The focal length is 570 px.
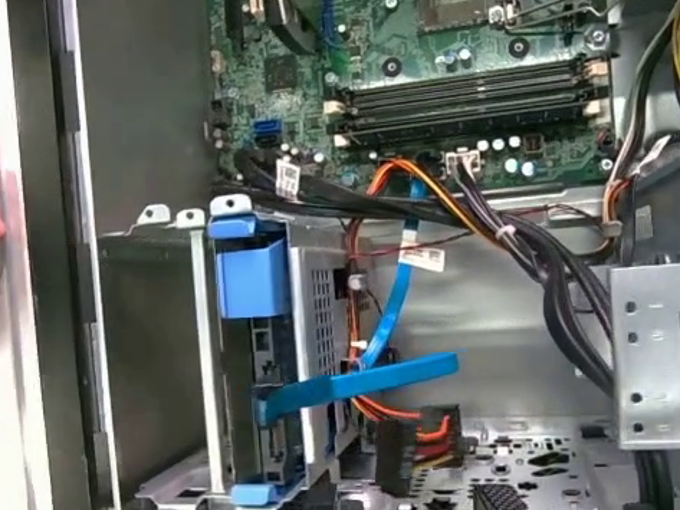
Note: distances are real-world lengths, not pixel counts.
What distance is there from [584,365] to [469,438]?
132 mm

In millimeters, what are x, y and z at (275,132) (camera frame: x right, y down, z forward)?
(-41, -77, 372)

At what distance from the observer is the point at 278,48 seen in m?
0.38

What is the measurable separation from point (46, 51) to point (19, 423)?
1.107 ft

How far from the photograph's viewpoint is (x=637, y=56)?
32.5cm

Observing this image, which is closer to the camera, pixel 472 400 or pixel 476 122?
pixel 476 122

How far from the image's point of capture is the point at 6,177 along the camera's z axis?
0.46m

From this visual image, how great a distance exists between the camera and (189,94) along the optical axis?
0.36 meters

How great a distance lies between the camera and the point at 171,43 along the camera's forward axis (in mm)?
343

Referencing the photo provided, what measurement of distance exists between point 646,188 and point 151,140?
0.801 feet

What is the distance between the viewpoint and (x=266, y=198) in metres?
0.31

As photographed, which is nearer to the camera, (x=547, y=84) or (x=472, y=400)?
(x=547, y=84)

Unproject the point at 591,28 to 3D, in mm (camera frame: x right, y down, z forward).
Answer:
(143, -129, 323)

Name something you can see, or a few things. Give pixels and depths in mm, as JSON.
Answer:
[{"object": "disk", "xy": [272, 371], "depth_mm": 229}]

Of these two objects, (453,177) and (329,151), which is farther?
(329,151)

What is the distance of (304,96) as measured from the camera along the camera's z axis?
372mm

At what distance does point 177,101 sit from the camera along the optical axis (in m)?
0.34

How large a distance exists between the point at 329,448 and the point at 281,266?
9.1cm
